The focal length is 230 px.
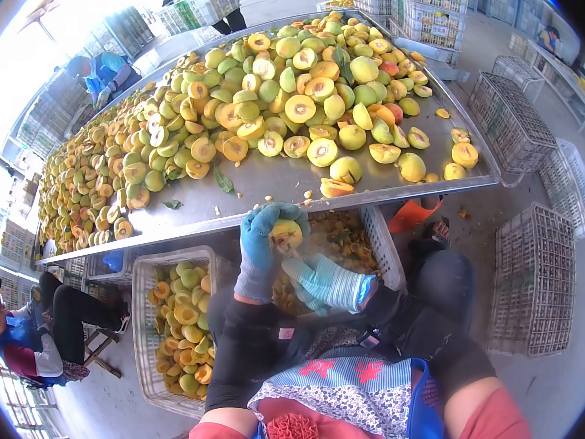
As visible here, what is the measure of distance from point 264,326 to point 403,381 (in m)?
0.221

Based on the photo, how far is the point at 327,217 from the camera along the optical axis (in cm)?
78.9

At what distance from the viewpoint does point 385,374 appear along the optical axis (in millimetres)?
217

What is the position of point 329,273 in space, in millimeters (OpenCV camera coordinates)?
(51, 73, 298)

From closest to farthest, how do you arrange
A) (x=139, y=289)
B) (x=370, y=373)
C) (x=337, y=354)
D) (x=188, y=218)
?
(x=370, y=373)
(x=337, y=354)
(x=188, y=218)
(x=139, y=289)

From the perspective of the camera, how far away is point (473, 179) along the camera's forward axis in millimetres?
321

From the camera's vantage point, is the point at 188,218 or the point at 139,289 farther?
the point at 139,289

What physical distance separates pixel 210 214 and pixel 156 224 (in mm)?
176

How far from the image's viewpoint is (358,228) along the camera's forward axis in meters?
0.717

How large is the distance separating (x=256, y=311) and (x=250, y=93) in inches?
17.70

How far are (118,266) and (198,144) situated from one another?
24.35 inches

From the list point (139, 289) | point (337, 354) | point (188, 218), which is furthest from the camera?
point (139, 289)

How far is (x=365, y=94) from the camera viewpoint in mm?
426

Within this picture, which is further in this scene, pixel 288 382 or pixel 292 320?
pixel 292 320

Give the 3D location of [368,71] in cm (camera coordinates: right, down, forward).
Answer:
(17.1, -33.7, 40.9)

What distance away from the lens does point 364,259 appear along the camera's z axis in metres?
0.644

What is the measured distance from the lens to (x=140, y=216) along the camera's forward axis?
1.774 feet

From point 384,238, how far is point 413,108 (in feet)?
1.125

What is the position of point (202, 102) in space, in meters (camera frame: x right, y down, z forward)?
(-0.243, -0.318, 0.512)

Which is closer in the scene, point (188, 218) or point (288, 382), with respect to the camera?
point (288, 382)

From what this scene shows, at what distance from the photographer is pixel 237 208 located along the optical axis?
1.517 ft

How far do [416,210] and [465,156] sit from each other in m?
0.228

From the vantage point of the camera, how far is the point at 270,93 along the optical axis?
458 mm
